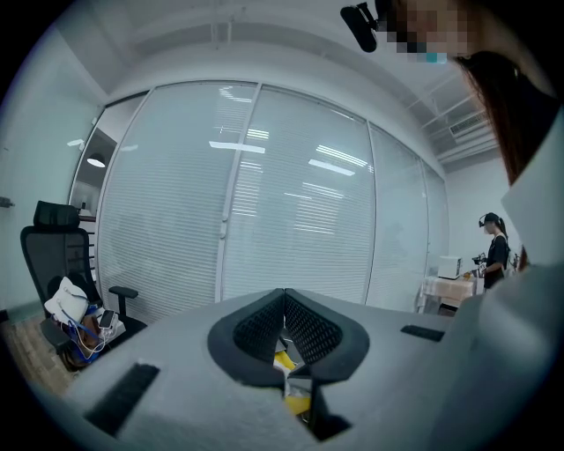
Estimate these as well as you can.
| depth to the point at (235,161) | 29 in. |
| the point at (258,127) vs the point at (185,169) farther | The point at (258,127). |
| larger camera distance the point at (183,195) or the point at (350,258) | The point at (350,258). |
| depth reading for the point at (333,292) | 33 in. |
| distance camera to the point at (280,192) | 31 in. |
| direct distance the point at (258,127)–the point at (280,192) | 20 in. |
